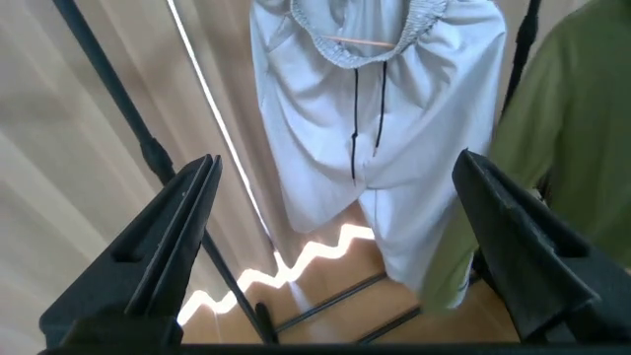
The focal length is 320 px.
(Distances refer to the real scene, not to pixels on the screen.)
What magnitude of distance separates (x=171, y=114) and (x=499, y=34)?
587 millimetres

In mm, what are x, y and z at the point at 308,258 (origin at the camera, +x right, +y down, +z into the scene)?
(-13, 293, 1145)

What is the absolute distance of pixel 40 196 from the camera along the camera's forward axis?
0.666 m

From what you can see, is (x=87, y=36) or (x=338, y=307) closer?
(x=87, y=36)

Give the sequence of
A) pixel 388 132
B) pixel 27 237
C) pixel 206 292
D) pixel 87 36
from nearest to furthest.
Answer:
pixel 87 36 → pixel 388 132 → pixel 27 237 → pixel 206 292

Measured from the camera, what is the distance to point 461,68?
1.264 ft

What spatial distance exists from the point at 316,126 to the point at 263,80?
132mm

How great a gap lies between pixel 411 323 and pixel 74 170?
3.199 feet

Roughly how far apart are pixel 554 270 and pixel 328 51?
0.428 metres

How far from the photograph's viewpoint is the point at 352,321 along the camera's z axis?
1.010 metres

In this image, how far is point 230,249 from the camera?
3.263 ft

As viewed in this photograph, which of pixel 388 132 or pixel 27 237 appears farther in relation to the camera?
pixel 27 237

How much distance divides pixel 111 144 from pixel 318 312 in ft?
2.555

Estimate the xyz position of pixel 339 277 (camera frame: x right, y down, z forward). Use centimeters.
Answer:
(9.7, 35.0, 111.2)

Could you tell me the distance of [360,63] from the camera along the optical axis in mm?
440

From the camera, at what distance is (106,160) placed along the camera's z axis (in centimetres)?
66.0

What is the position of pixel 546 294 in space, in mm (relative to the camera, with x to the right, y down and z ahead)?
(72, 36, 96)

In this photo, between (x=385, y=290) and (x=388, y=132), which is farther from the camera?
(x=385, y=290)

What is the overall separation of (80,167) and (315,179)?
1.610 ft

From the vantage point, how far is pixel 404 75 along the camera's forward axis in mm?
449

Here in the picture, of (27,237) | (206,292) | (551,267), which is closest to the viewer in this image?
(551,267)

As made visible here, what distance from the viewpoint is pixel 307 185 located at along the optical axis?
28.65 inches

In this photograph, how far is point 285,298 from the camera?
1.080 meters
